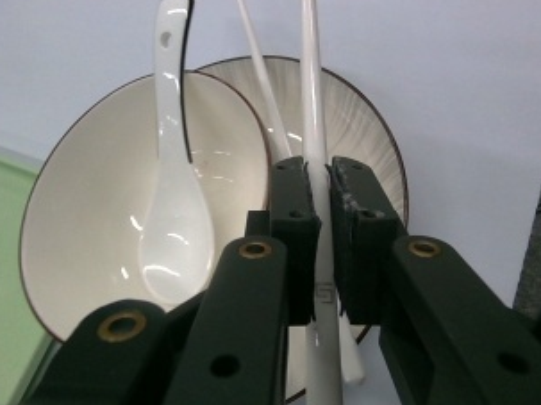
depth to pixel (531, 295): 28.2 inches.
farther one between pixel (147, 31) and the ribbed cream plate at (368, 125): Pixel (147, 31).
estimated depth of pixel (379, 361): 6.5 inches.
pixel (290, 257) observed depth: 3.3 inches.
